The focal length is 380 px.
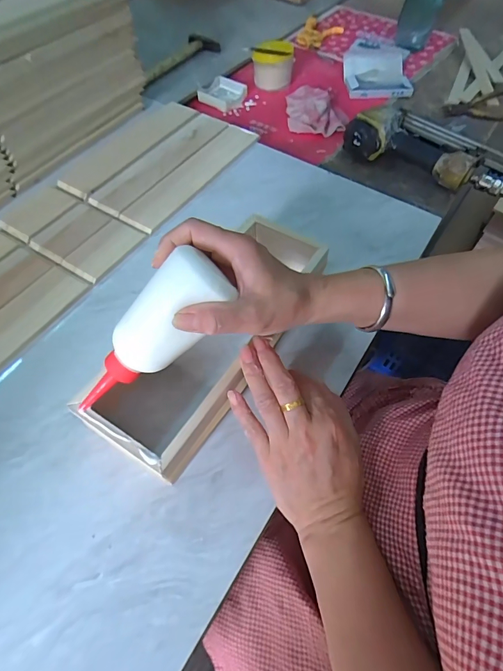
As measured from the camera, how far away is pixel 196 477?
0.352 m

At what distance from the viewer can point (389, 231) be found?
50.8cm

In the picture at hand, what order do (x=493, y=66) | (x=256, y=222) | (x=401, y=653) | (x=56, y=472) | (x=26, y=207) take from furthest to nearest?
(x=493, y=66) → (x=26, y=207) → (x=256, y=222) → (x=56, y=472) → (x=401, y=653)

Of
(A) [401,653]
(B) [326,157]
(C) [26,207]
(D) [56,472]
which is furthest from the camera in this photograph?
(B) [326,157]

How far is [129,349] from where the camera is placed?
293 mm

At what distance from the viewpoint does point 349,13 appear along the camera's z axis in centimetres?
93.5

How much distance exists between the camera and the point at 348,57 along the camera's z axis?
75.2 centimetres

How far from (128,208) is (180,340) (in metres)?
0.317

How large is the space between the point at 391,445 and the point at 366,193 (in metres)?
0.366

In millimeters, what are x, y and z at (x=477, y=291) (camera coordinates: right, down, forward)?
(197, -40, 322)

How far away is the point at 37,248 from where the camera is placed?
48.0cm

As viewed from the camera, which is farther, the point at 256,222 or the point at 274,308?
the point at 256,222

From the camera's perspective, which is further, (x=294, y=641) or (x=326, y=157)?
(x=326, y=157)

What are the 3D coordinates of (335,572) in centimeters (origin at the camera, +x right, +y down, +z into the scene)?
(6.3, 17.2, 29.1)

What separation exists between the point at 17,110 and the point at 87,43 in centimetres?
13.5

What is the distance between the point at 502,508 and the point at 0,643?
34.9 centimetres

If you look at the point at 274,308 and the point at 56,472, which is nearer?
the point at 274,308

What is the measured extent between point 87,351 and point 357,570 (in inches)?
12.75

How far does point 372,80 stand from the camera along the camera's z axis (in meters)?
0.741

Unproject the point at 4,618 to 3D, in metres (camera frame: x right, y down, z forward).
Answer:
(-0.182, 0.207, 0.302)

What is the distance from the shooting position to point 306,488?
0.321 metres

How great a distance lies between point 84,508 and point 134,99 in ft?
2.023

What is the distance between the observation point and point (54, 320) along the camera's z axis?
1.412ft
